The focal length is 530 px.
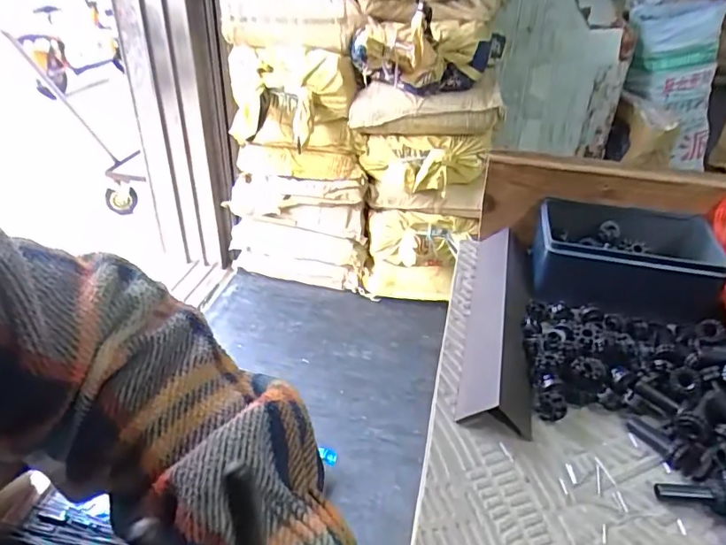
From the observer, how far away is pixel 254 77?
1717 mm

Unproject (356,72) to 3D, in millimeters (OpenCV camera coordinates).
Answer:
(-22, -648, 1710)

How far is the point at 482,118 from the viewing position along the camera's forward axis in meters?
1.593

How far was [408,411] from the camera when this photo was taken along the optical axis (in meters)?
1.441

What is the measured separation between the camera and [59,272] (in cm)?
26.6

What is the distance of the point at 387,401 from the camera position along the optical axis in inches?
58.19

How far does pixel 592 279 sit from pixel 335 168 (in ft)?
4.737

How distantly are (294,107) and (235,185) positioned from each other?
17.30 inches

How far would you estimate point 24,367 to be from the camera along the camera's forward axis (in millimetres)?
234

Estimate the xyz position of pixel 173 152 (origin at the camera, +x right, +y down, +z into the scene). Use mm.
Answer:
(-694, -440, 1934)

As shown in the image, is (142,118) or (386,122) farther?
(142,118)

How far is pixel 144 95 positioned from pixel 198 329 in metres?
1.840

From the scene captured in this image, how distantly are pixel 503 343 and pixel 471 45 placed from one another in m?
1.309

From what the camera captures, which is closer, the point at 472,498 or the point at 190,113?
the point at 472,498

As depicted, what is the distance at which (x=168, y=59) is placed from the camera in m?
1.738

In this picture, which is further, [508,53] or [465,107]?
[508,53]

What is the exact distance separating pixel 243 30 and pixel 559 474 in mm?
1701

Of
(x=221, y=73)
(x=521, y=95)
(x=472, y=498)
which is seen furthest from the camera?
(x=521, y=95)

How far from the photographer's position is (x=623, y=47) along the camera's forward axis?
1.735 meters

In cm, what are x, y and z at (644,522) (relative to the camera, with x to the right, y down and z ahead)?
(16.2, 14.3, 30.2)

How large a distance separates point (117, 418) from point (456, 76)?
1.487 m

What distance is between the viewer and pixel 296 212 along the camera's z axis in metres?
1.879

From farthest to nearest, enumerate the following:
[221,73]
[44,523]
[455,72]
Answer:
[221,73], [455,72], [44,523]
